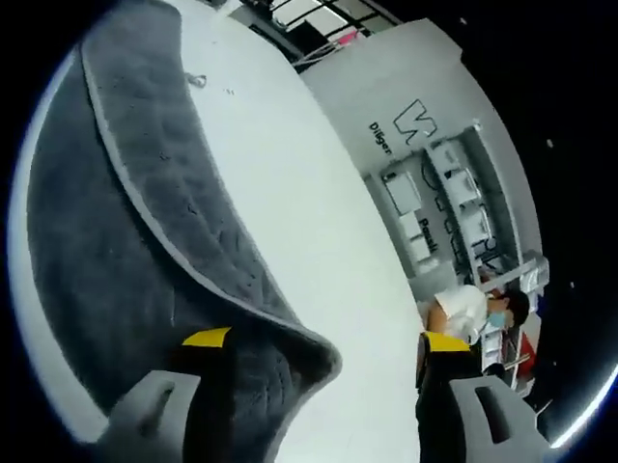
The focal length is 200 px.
The point at x=288, y=166 and the point at x=360, y=90: which of them is farther from the lens? -> point at x=360, y=90
The point at x=195, y=121 is how far from the point at x=229, y=121 (millimeters)? Digits only. -> 66
Distance between the point at x=360, y=90 and the point at x=422, y=302 please
(Unit: millimeters) Digits only. -> 2404
Which is farther from the spot the photo was taken from, the point at x=161, y=272 or the point at x=422, y=302? -> point at x=422, y=302
What is the direct line distance between the point at x=188, y=271 and the point at x=161, y=272 (millimeters)? Digits only. -> 19
Report the depth value at the point at x=195, y=121. (Unit: millimeters) Digits only. -> 151
